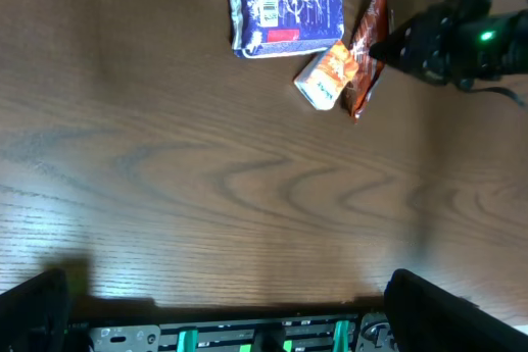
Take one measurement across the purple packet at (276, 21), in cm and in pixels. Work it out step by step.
Physical span ≈ 12.4 cm
Endpoints: (233, 21), (342, 21)
Apparent span = 342 − 233 = 109 px
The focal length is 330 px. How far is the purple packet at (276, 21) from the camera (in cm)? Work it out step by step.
Depth = focal length × physical span ÷ apparent span = 330 × 12.4 ÷ 109 = 37.5 cm
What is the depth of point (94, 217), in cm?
34.7
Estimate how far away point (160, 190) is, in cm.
37.2
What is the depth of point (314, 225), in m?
0.467
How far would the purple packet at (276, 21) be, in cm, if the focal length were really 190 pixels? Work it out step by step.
Depth = focal length × physical span ÷ apparent span = 190 × 12.4 ÷ 109 = 21.6 cm
